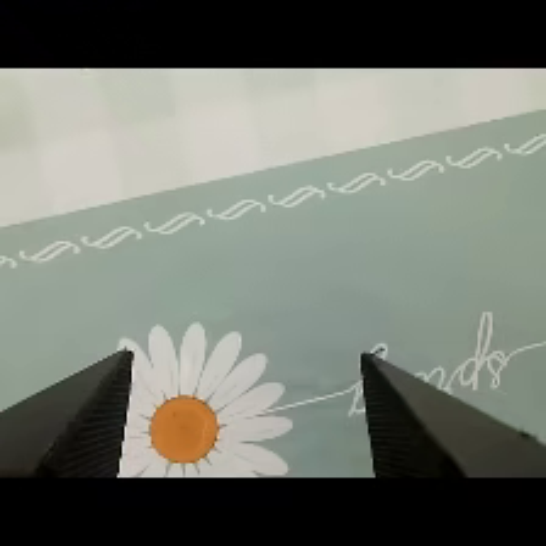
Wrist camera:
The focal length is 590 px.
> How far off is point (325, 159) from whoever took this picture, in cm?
Close to 33.3cm.
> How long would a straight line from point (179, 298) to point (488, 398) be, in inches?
About 7.5in apart.
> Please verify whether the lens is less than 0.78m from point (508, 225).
yes
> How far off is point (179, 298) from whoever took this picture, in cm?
Point (179, 298) sits about 32.9cm away.
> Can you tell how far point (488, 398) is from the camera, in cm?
I'd estimate 34.7cm.
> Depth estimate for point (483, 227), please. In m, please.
That's 0.343m.
